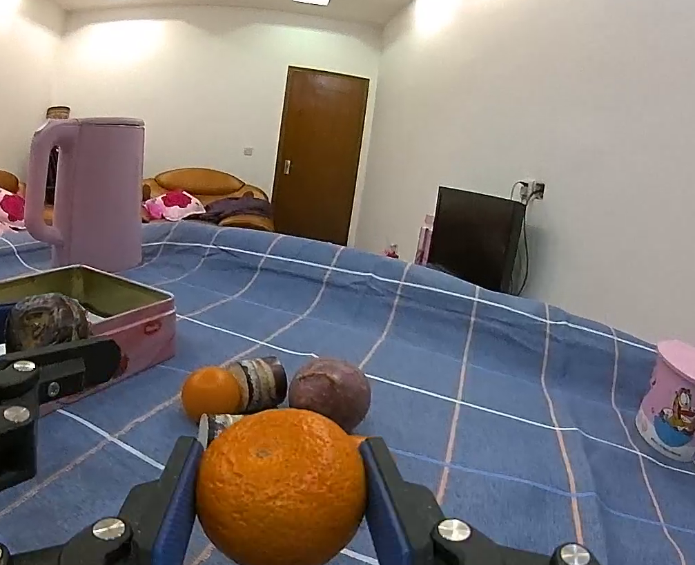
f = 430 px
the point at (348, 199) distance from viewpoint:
470 cm
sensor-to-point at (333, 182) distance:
461 cm
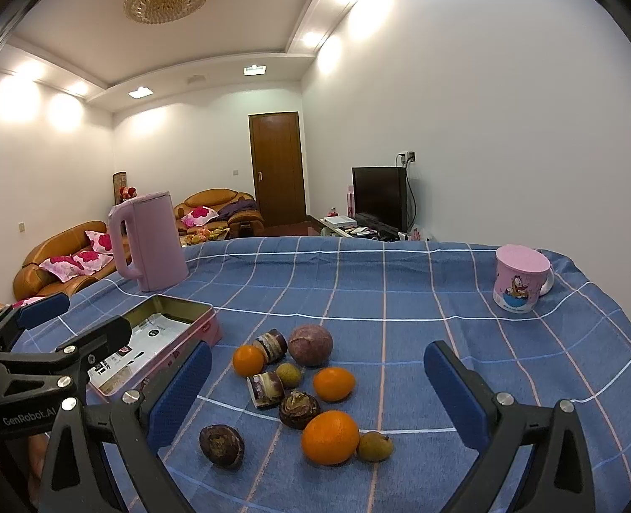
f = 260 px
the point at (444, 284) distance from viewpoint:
43 cm
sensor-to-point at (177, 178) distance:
387 cm
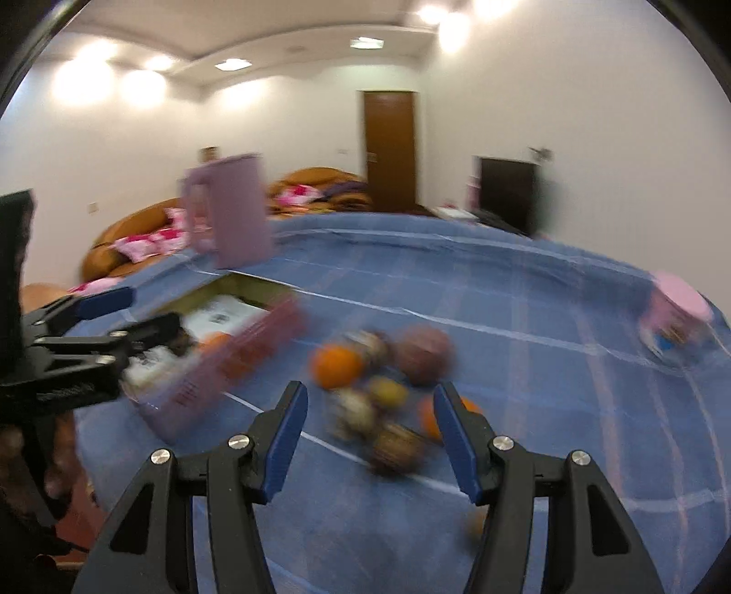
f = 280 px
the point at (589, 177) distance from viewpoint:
92 cm
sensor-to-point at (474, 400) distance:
21 cm
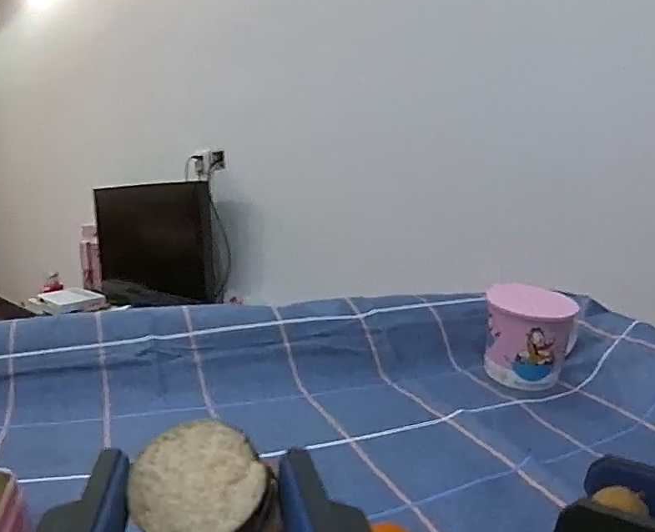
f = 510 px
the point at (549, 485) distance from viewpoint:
30 cm
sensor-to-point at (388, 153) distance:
139 cm
